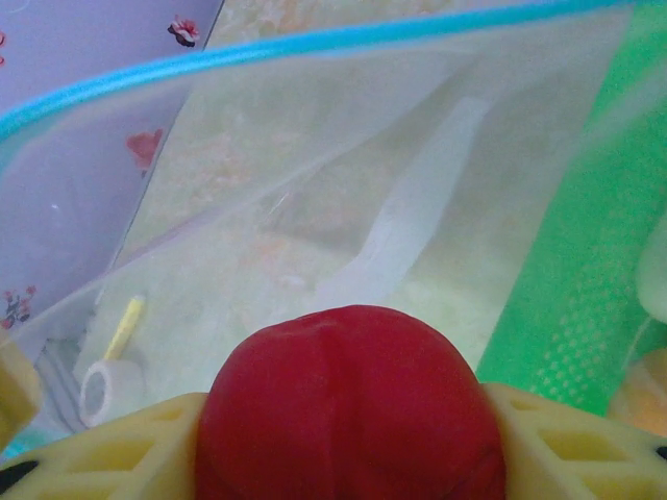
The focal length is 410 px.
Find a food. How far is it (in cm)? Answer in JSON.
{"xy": [352, 401], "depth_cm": 6.9}
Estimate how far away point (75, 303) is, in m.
0.610
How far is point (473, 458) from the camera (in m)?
0.067
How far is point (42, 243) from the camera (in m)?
0.554
